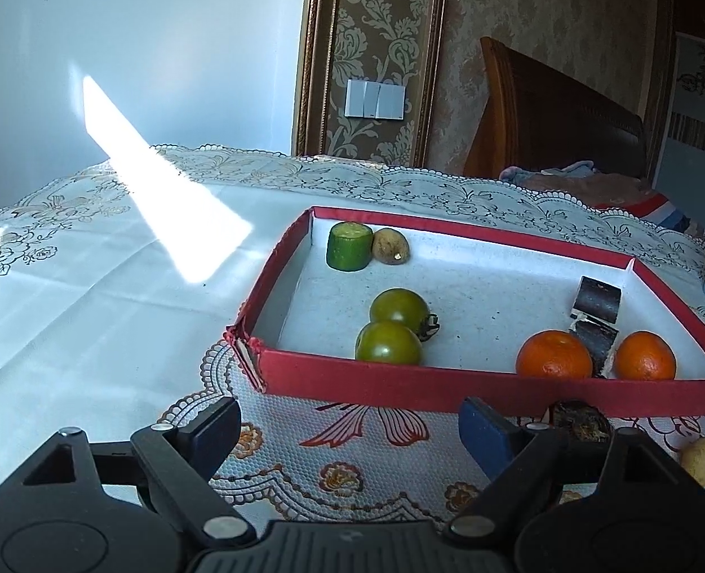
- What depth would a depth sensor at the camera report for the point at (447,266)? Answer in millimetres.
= 340
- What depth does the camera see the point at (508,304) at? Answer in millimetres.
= 298
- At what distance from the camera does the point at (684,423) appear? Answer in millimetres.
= 194
